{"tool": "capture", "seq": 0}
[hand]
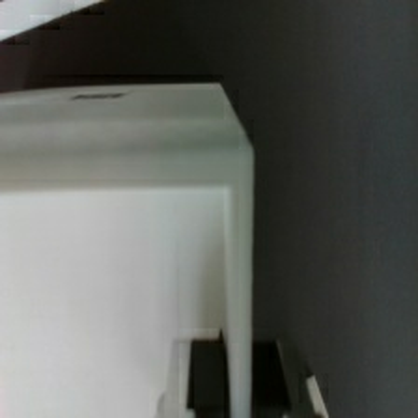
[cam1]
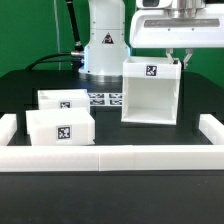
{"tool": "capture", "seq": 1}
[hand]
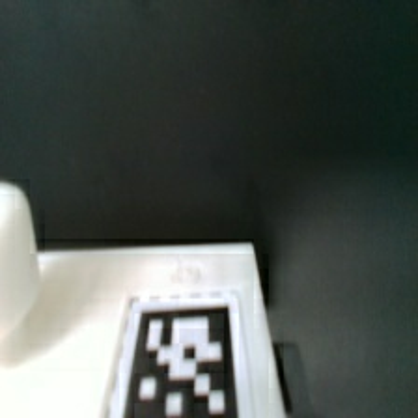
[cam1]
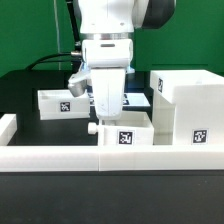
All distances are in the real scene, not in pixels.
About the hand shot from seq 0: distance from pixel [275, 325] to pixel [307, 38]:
10.3 centimetres
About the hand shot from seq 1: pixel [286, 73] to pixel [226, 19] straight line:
1.8 centimetres
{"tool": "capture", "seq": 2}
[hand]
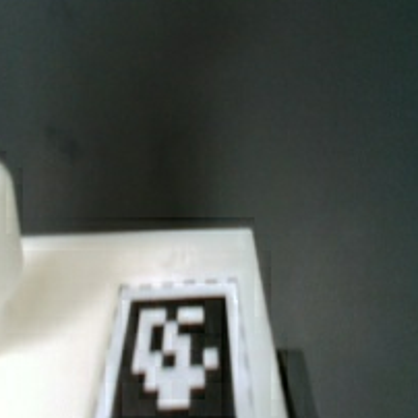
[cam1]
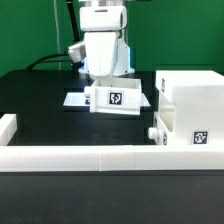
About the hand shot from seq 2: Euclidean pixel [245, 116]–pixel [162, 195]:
4.0 centimetres
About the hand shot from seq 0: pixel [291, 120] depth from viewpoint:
17.7 centimetres
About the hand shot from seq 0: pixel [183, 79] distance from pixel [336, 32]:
9.0 centimetres
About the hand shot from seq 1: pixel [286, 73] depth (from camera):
8.0 centimetres
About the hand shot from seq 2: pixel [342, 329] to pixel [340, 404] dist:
2.5 centimetres
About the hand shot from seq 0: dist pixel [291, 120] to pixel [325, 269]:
6.0 centimetres
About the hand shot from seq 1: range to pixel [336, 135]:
8.3 centimetres
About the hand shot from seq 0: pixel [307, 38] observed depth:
17.1 centimetres
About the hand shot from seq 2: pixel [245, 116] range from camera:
13.2 centimetres
